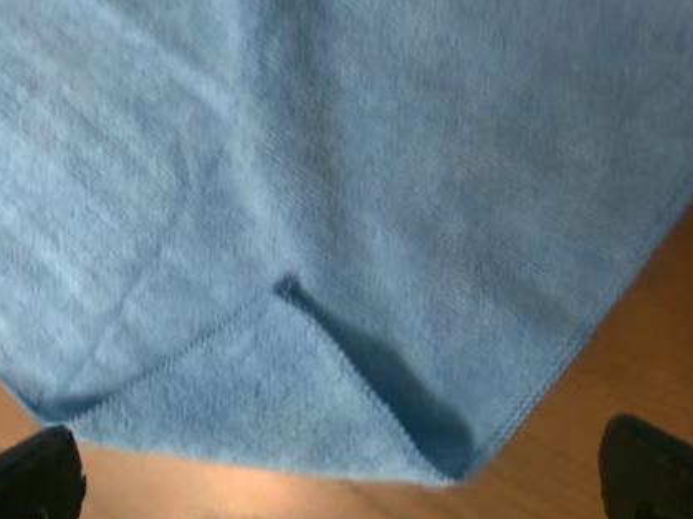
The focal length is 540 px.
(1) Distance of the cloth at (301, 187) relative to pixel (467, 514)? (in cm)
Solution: 14.0 centimetres
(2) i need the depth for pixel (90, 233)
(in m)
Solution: 0.226 metres
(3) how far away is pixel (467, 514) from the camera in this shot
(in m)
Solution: 0.204 metres
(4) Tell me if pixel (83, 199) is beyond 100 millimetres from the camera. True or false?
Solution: True
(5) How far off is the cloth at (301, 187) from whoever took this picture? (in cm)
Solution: 20.6 centimetres
